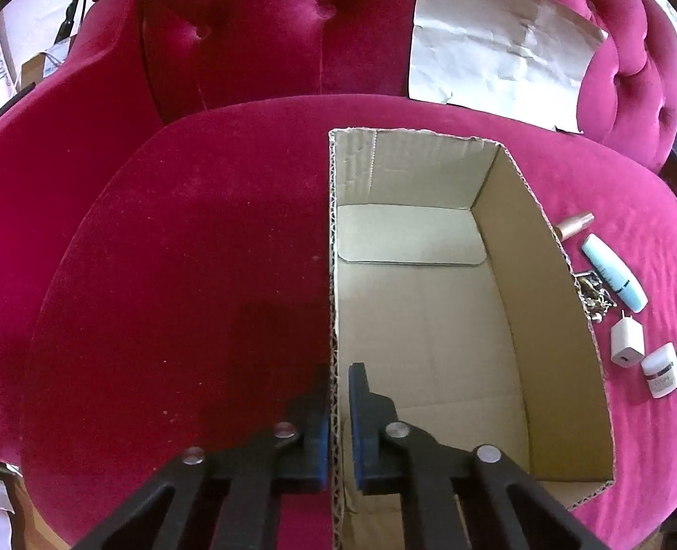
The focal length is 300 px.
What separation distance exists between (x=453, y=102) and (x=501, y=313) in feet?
1.059

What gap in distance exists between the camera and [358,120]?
0.313 meters

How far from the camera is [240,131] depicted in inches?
12.37

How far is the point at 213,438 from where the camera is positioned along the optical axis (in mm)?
137

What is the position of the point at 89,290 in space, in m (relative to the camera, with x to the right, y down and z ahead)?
(-0.222, 0.009, 0.196)

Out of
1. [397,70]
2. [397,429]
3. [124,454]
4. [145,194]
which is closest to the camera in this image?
[397,429]

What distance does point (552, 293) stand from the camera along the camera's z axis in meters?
0.125

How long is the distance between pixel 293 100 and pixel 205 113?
0.137 m

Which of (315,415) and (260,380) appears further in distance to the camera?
(260,380)

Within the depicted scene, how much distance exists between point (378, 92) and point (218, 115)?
231mm

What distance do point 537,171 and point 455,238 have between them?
0.179m

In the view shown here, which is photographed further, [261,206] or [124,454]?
[261,206]

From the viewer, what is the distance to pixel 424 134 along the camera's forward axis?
16.8 cm

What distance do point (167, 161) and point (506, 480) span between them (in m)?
0.390

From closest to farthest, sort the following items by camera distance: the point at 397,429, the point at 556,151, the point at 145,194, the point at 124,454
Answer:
the point at 397,429
the point at 124,454
the point at 145,194
the point at 556,151

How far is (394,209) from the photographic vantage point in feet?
0.715

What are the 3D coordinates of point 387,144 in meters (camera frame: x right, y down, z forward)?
(0.031, -0.084, 0.176)

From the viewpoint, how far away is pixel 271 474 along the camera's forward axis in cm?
5.8

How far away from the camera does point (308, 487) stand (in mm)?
60

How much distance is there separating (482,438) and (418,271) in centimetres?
11.2

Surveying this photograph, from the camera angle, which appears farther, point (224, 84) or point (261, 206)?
point (224, 84)

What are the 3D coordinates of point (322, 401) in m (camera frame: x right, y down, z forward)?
(-0.005, 0.040, 0.087)

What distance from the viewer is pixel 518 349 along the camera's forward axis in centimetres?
15.4
